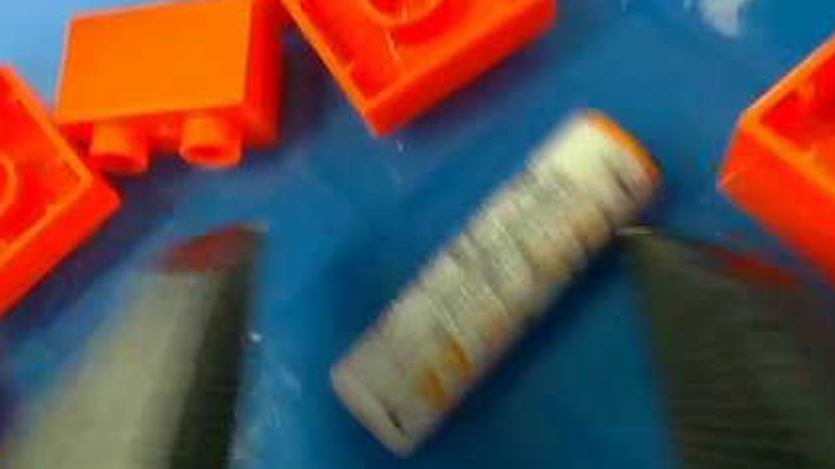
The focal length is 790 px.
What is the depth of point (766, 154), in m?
0.09
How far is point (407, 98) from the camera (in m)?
0.12
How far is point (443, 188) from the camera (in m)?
0.12
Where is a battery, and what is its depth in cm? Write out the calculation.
Location: (586, 182)
Edges: (361, 419), (629, 135)
Size in the image = sqrt((629 - 361)^2 + (419 - 135)^2) = 390 px
True size: about 5.2 cm
Depth = focal length * true size / size in the image = 790 * 5.2 / 390 = 10.5 cm
